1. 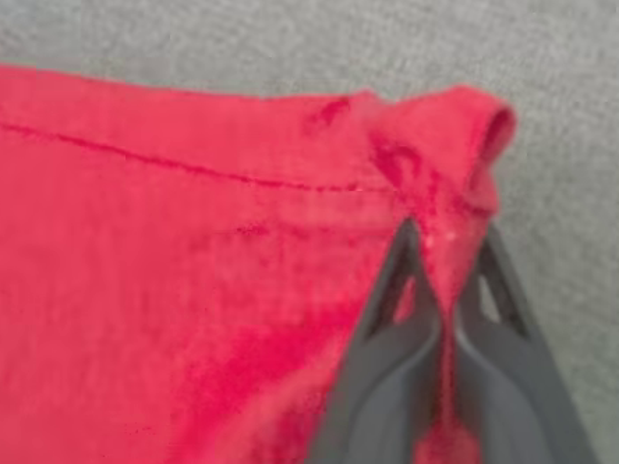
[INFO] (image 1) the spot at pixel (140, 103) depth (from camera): 17 cm
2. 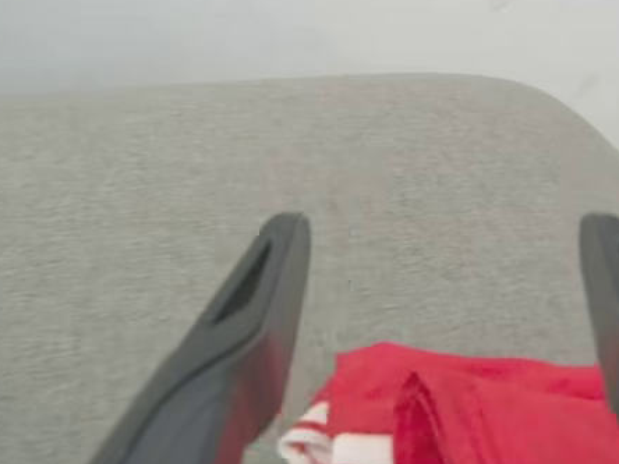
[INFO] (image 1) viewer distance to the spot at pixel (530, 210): 15 cm
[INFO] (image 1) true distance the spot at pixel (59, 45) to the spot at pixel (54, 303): 7 cm
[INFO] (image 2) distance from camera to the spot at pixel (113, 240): 28 cm
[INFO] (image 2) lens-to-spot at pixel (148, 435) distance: 8 cm
